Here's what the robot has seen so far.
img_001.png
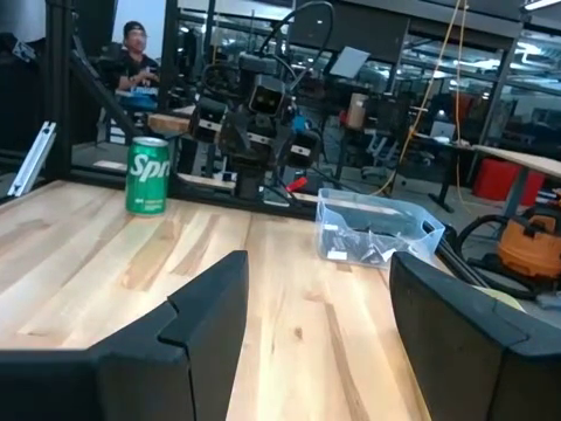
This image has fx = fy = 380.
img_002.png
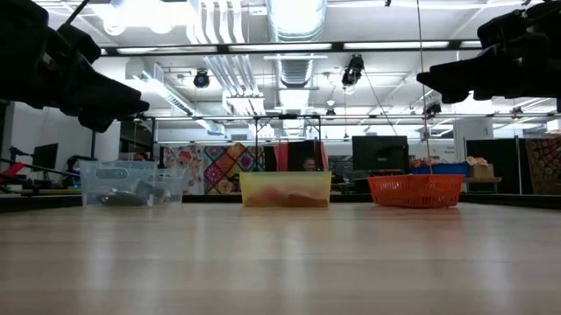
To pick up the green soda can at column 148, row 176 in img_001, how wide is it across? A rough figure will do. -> About 6 centimetres, judging by the image.
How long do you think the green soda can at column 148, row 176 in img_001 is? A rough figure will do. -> 12 centimetres.
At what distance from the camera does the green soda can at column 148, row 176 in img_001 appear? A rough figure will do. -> It's roughly 59 centimetres from the lens.
